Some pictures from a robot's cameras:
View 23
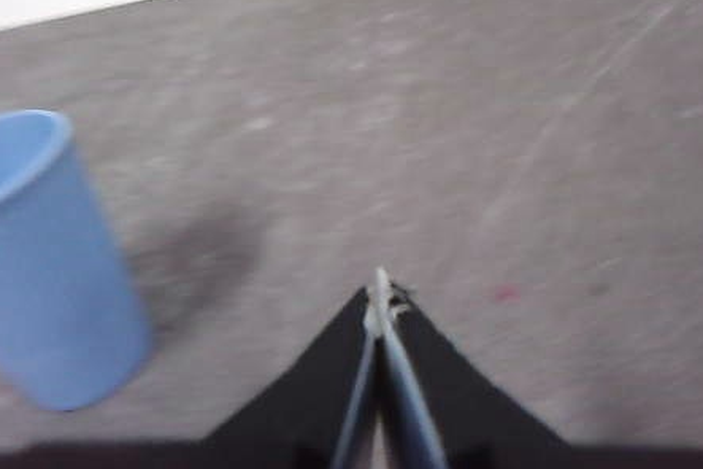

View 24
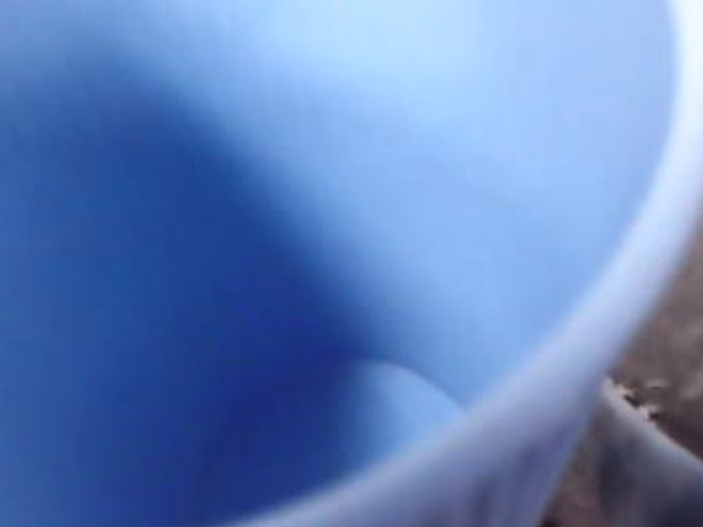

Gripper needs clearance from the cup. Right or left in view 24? right
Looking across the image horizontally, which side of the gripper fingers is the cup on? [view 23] left
